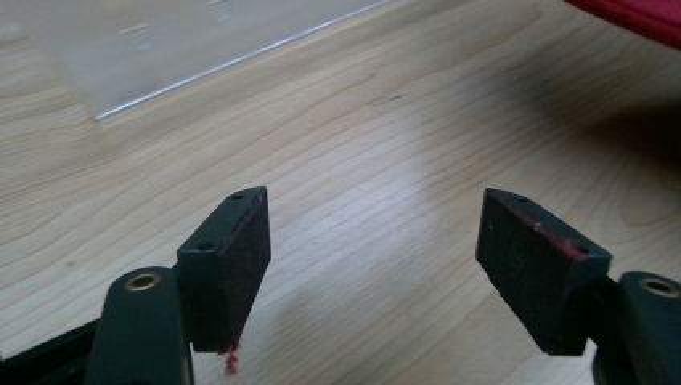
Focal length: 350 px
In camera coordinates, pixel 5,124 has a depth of 0.163 meters.
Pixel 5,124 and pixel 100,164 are 0.058 meters apart.
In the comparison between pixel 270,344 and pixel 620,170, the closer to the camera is pixel 270,344.
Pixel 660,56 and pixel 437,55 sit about 0.129 meters from each other.
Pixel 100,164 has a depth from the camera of 0.151 meters.
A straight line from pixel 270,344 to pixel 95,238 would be 0.080 meters long.
